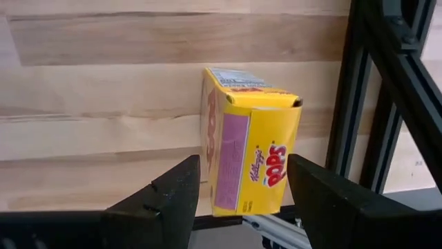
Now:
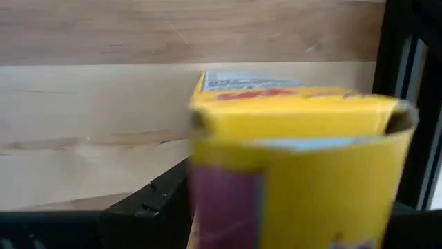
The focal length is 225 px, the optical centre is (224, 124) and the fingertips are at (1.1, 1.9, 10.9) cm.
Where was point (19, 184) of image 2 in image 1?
[86, 139]
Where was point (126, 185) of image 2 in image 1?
[152, 144]
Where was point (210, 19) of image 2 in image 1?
[210, 32]
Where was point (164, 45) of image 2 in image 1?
[178, 51]
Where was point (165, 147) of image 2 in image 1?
[178, 120]
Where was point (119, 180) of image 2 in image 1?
[148, 141]
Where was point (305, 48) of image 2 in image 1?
[281, 52]
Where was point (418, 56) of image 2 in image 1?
[369, 60]
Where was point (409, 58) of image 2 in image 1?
[362, 61]
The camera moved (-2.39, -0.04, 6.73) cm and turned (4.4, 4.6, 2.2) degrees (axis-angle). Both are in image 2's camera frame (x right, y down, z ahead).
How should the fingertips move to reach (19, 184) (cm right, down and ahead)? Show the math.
Match in image 1: (86, 139)
Lens distortion: small
With the camera's turn undone = (86, 139) rotated by (-4.4, -4.6, -2.2) degrees = (59, 164)
Parallax in x = 59 − 19 = 40 px
Pixels from centre = 59 − 224 = -165 px
Depth = (focal length × move right − pixels from centre × move ahead) / parallax = (225 × (-2.39) − (-165) × 6.73) / 40 = (-537.75 − (-1110.45)) / 40 = 572.7 / 40 = 14.3 cm
Right of the camera ≈ -13.2 cm
Down from the camera ≈ 3.8 cm
Offset = (right, down, depth) − fingertips = (-13.2, 3.8, 14.3) − (1.1, 1.9, 10.9) = (-14.3, 1.9, 3.4) cm
If I closed now, would that point be between the fingertips? no
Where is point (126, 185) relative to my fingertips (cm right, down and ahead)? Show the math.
Match in image 1: (152, 144)
Lens distortion: small
With the camera's turn undone = (152, 144) rotated by (-4.4, -4.6, -2.2) degrees = (132, 166)
Parallax in y = 166 − 185 = -19 px
Pixels from centre = 166 − 124 = 42 px
Depth = (focal length × move down − pixels from centre × move ahead) / parallax = (225 × (-0.04) − 42 × 6.73) / (-19) = (-9 − 282.66) / (-19) = -291.66 / (-19) = 15.4 cm
Right of the camera = (x − centre x) × depth / focal length = (126 − 224) × 15.4 / 225 = -6.7 cm
Down from the camera = (y − centre y) × depth / focal length = (185 − 124) × 15.4 / 225 = 4.2 cm
Offset = (right, down, depth) − fingertips = (-6.7, 4.2, 15.4) − (1.1, 1.9, 10.9) = (-7.8, 2.3, 4.5) cm
If I closed now, would that point be between the fingertips? no
